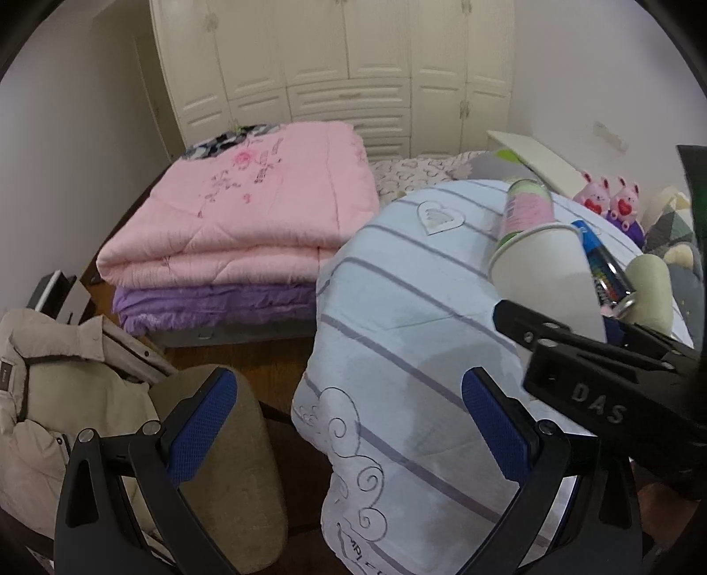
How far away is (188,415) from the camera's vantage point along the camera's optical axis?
0.07 meters

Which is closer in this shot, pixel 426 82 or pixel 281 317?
pixel 281 317

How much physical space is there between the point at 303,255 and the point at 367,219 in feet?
0.63

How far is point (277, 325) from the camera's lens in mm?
939

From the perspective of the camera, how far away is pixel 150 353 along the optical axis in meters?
0.53

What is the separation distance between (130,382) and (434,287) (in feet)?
2.10

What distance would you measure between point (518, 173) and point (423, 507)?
4.128ft

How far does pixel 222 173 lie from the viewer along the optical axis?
2.731ft

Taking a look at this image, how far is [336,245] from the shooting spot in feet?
2.19

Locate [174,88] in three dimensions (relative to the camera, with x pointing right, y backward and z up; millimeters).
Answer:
(-1149, -1144, 1347)

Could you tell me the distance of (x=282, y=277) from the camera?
0.69 meters

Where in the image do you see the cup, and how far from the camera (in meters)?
[545, 276], 0.114 meters

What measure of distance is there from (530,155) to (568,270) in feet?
4.75

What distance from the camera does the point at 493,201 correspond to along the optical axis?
13.23 inches

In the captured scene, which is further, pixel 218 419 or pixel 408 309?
pixel 408 309

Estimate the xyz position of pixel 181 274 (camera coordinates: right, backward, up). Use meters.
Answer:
(-0.477, -0.676, 0.049)

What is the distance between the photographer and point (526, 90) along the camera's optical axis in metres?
1.15

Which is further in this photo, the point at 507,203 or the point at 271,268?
the point at 271,268
